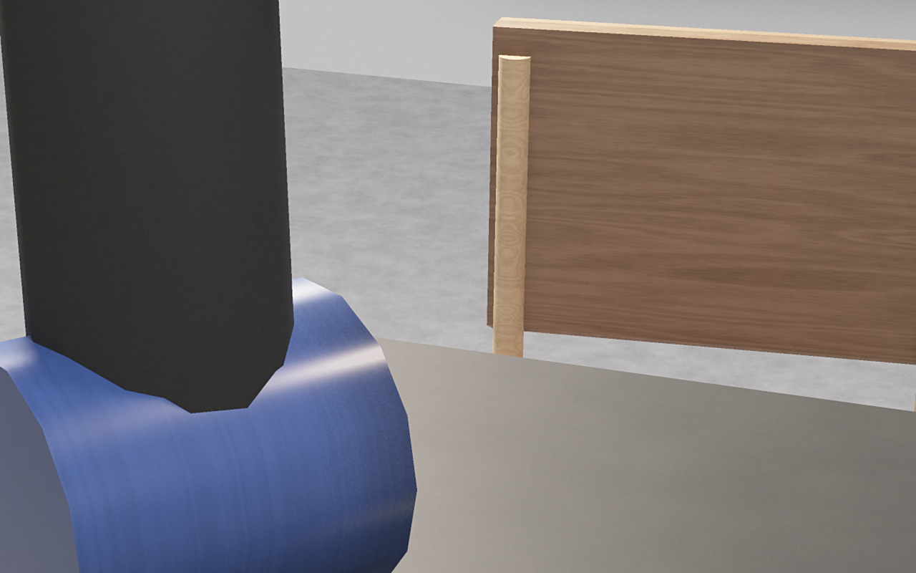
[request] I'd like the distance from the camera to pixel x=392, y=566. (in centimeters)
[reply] About 65.2 cm from the camera.
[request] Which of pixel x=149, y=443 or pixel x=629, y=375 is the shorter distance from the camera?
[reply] Pixel x=149, y=443, by the look of it.
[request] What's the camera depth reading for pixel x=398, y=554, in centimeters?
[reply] It's roughly 64.4 cm from the lens.
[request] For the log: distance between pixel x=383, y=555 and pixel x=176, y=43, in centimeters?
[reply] Approximately 17.8 cm.
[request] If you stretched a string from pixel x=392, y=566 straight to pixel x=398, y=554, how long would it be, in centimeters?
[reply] Close to 1.0 cm.
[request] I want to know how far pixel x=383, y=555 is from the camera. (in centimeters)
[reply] Roughly 64.0 cm.
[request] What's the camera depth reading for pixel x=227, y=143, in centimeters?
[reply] That's 58.2 cm.
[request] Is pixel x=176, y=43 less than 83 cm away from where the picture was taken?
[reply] yep
